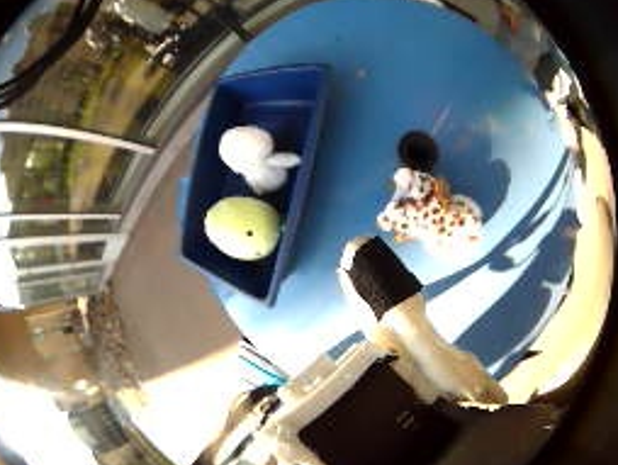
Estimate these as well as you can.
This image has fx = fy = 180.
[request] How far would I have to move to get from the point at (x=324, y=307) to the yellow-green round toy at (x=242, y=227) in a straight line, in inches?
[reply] I'd say 8.6in.
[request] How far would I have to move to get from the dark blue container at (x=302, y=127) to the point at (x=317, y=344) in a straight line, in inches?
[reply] I'd say 17.2in.
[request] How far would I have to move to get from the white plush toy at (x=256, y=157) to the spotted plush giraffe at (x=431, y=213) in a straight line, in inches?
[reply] I'd say 9.9in.
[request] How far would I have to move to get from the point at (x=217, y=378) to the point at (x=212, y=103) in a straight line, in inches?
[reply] I'd say 87.1in.
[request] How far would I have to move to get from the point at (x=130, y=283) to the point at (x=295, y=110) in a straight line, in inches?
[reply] I'd say 125.7in.
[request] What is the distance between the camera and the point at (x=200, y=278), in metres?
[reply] About 1.385m.
